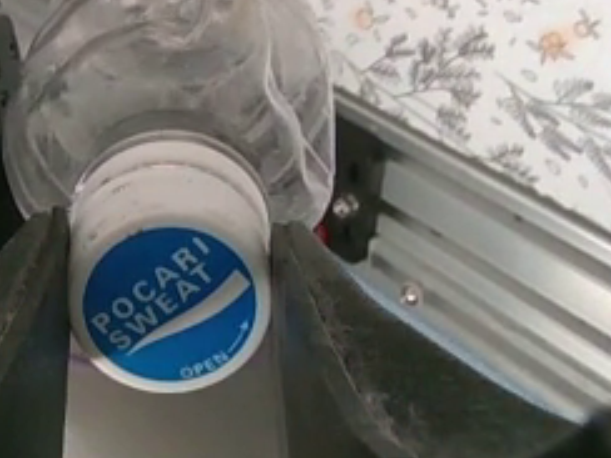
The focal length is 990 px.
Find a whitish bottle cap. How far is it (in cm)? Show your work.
Position in the image: (169, 213)
Endpoints: (170, 136), (170, 391)
Span in pixels = 391 - 136 = 255 px
Actual span: about 3.7 cm
Distance from the camera = focal length * actual span / span in pixels = 990 * 3.7 / 255 = 14.4 cm
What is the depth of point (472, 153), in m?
0.41
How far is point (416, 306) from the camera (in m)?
0.47
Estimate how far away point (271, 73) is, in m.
0.18
